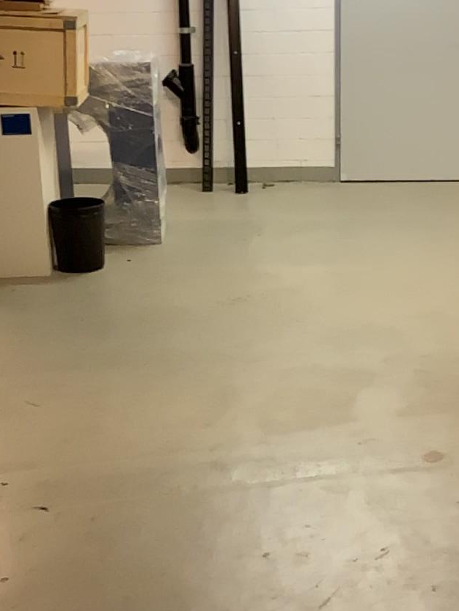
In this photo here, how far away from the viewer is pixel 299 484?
366 centimetres

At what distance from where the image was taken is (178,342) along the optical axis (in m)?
4.97

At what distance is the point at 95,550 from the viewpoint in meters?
3.31

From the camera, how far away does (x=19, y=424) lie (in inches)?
165

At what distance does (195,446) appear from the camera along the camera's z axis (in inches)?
156
